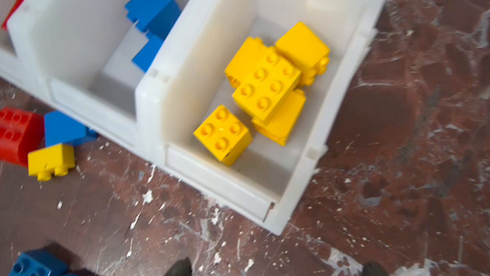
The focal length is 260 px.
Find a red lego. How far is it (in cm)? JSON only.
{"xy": [17, 132], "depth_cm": 24.4}
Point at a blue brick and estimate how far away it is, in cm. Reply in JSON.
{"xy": [36, 270], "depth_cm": 21.1}
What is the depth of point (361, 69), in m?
0.264
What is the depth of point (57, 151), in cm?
24.1
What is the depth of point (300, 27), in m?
0.238
